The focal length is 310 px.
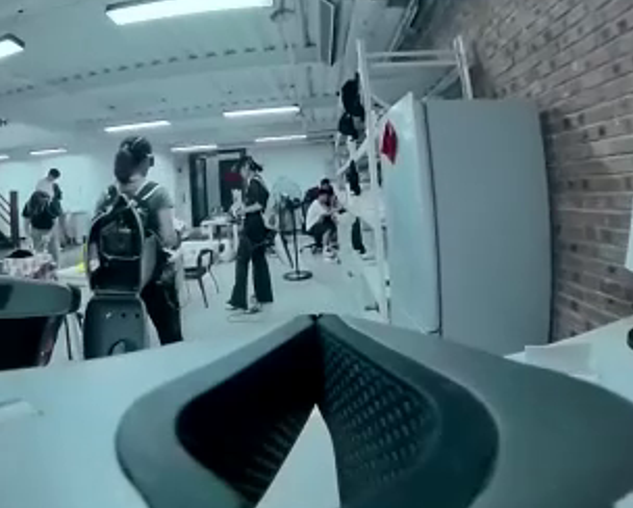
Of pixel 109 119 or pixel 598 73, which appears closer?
pixel 598 73

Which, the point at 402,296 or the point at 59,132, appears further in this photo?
the point at 59,132

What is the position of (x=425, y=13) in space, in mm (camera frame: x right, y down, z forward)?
(871, -1809, 1859)

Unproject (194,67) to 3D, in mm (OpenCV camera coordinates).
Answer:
(-1510, -2161, 3163)

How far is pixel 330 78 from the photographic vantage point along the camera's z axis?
3.347 meters

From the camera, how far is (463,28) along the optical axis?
1.428 meters

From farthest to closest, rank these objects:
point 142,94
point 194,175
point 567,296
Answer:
point 194,175 > point 142,94 > point 567,296

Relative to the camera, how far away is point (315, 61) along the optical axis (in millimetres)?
3112

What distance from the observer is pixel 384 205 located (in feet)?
4.881

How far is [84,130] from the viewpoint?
351.3cm

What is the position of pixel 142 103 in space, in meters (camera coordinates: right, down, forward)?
(-2.308, -1.840, 3.439)

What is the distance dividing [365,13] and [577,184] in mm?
1972

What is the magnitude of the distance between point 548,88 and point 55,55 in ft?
14.804

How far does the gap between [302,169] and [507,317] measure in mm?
3285

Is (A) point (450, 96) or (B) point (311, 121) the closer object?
(A) point (450, 96)

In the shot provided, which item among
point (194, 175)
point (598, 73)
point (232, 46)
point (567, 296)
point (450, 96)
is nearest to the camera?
point (598, 73)

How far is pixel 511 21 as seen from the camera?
1.019m

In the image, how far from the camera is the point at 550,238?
108.4 cm

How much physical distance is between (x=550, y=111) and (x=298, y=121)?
3.217m

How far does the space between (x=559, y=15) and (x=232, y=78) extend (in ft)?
11.696

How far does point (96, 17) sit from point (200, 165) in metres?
2.360

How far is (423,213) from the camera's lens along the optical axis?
3.391ft

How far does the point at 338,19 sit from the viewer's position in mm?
2077
